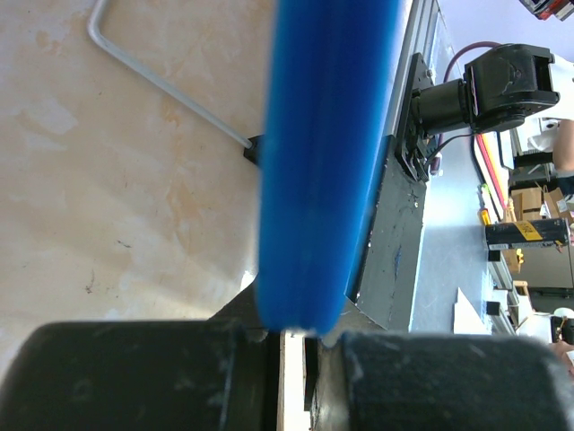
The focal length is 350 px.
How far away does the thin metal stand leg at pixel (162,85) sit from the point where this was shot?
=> Roughly 7.1in from the viewpoint.
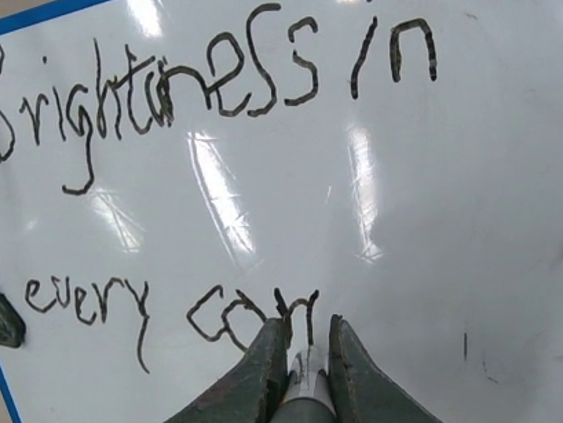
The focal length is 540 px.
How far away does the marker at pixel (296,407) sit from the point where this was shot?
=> Roughly 3.7in from the viewpoint.
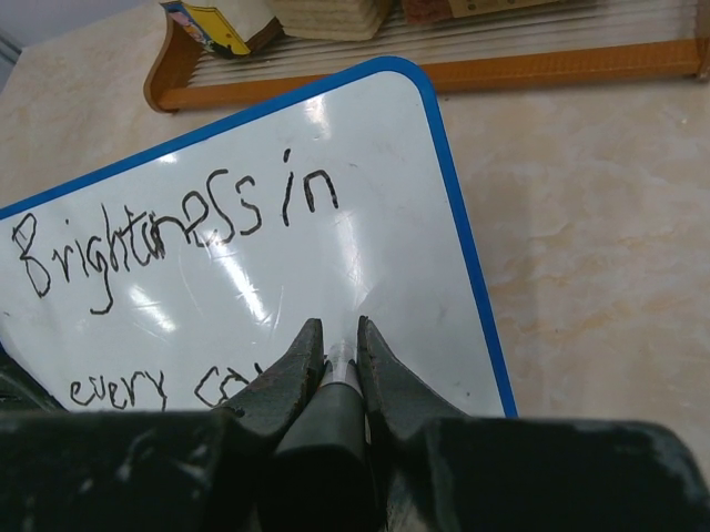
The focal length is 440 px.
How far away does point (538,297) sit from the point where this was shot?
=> Roughly 10.4in from the viewpoint.
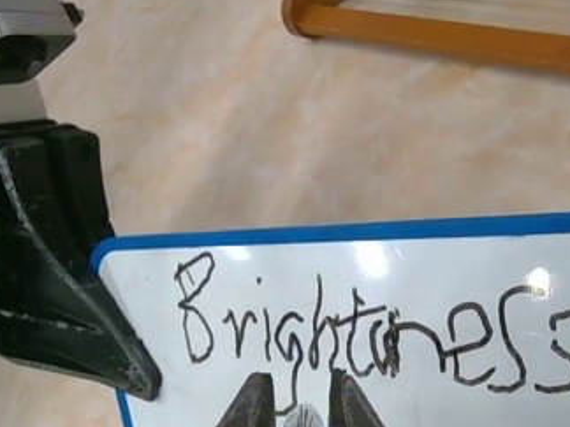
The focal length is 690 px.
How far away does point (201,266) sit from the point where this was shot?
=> Roughly 10.7in from the viewpoint.
